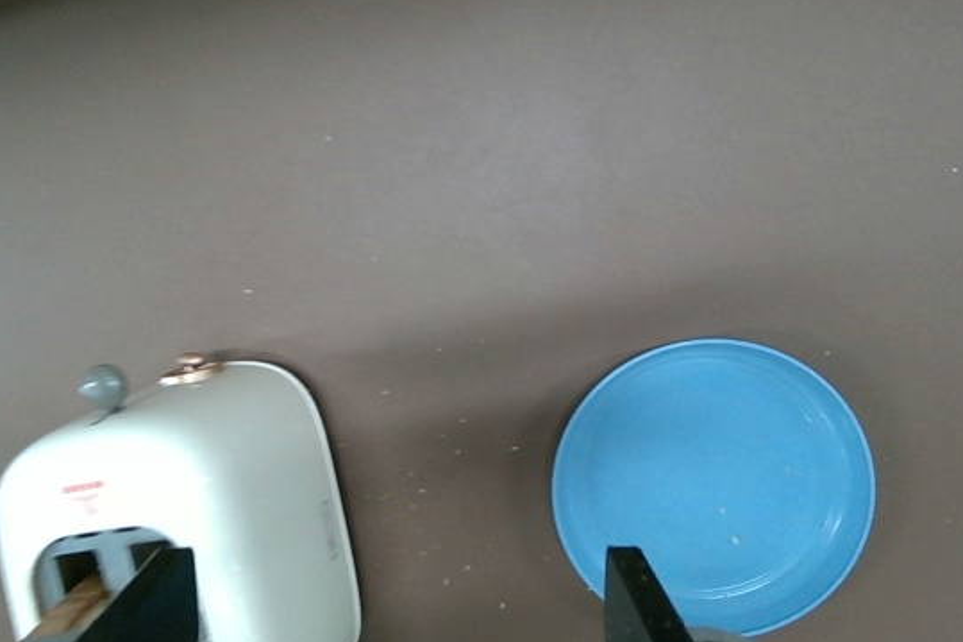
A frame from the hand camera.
Given the gripper's current pointing direction, how far ahead of the fingertips is the white toaster seen at (229, 489), in m? Roughly is fine. -> 0.18 m
Should the end effector go left or right so it's aligned with the blue plate seen at (715, 481)? -> right
Does the end effector need a leftward or rightward shift to align with the white toaster seen at (229, 489)? -> left
How far does the arm still need to advance before the fingertips are even with the blue plate seen at (715, 481), in m? Roughly is fine. -> 0.28 m
